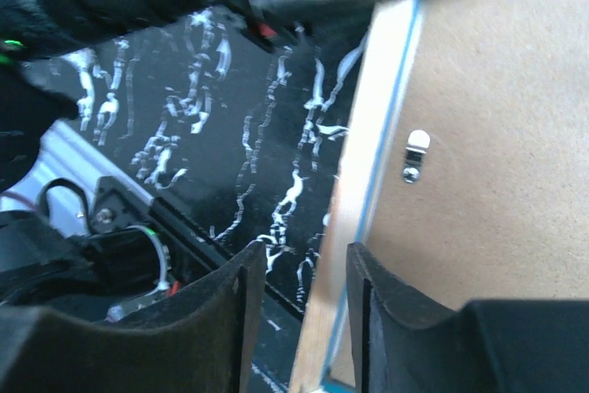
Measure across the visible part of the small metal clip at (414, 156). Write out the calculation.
Actual span ~ 3.0 cm
Edge pixels: (408, 183), (421, 130)
Span in the image = sqrt((421 - 408)**2 + (183 - 130)**2) = 55 px
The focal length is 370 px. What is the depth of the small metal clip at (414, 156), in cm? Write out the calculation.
Depth = focal length * actual span / span in the image = 370 * 3.0 / 55 = 20.2 cm
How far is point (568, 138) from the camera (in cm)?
17.0
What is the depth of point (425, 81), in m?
0.196
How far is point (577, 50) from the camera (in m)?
0.163
